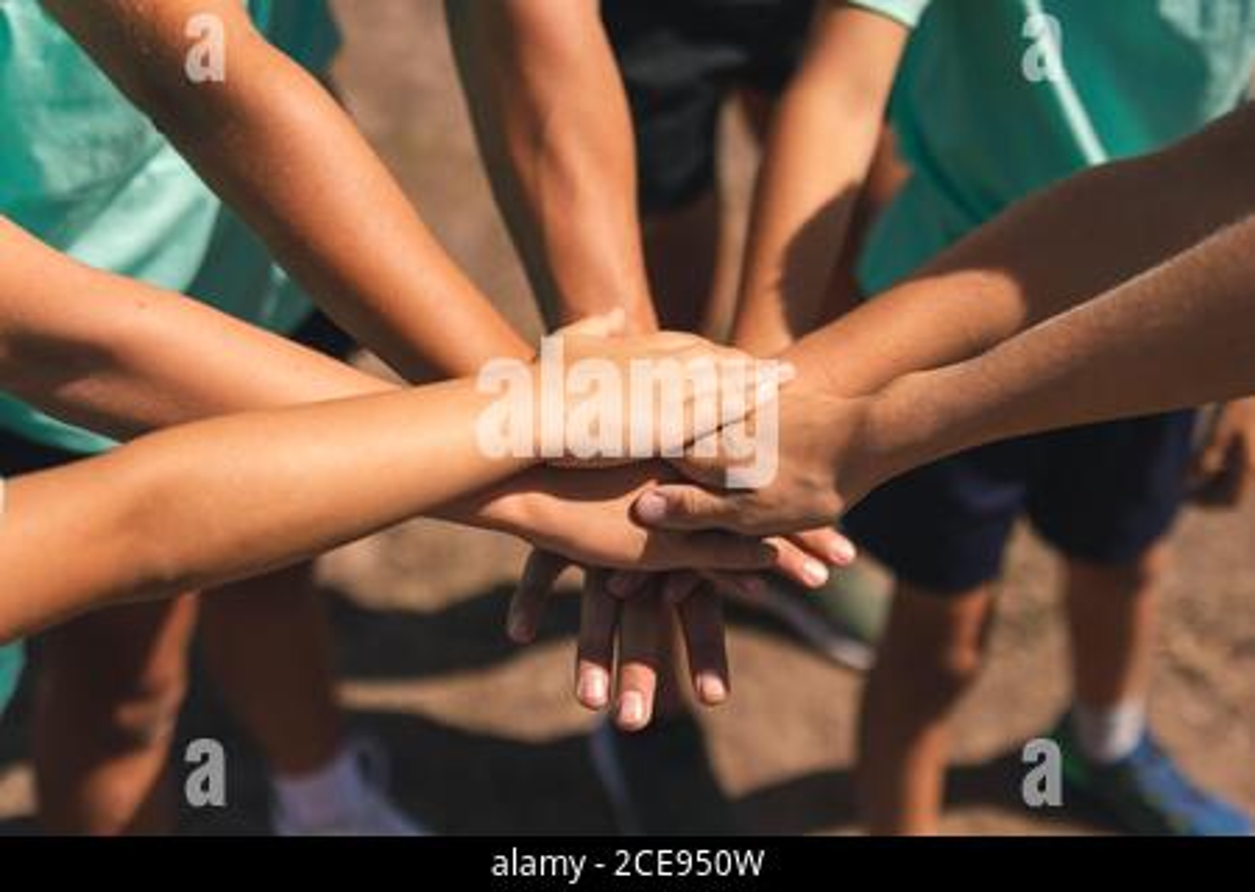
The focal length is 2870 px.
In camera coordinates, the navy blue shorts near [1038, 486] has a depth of 2661mm.
